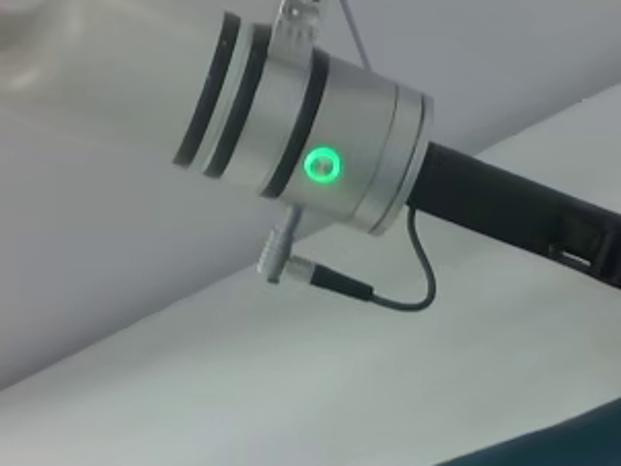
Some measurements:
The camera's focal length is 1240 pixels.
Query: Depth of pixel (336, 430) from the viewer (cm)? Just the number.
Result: 56.9
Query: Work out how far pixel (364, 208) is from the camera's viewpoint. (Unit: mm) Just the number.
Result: 477
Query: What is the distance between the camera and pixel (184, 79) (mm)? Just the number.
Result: 449
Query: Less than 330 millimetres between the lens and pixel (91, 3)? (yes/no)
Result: no
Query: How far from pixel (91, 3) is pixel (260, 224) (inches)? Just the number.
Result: 15.2
